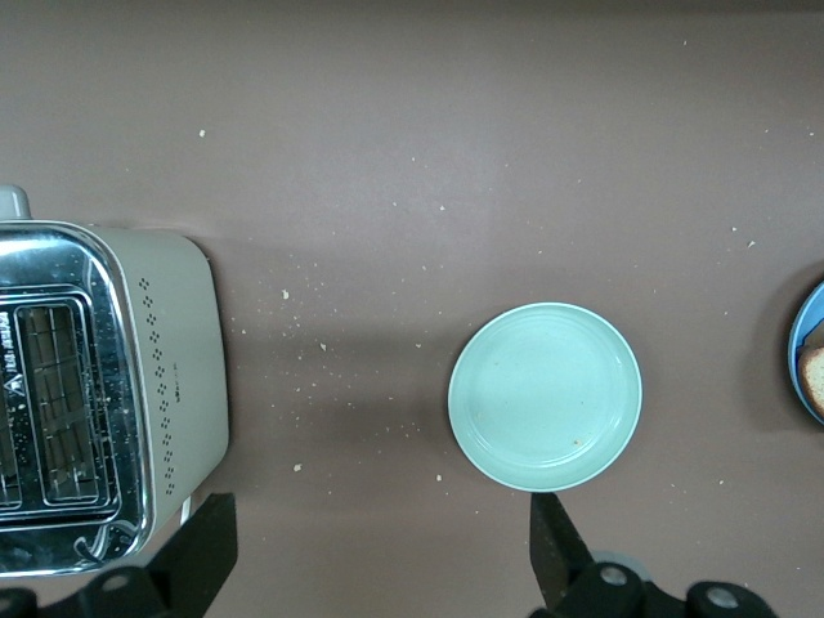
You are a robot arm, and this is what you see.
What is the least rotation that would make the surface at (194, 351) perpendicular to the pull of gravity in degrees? approx. 89°
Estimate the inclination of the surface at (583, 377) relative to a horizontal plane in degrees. approx. 4°
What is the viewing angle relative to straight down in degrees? approx. 6°
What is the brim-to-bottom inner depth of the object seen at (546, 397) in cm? approx. 1.4 cm
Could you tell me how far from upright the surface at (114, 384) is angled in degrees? approx. 78°
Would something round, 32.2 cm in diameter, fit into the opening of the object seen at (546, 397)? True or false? false
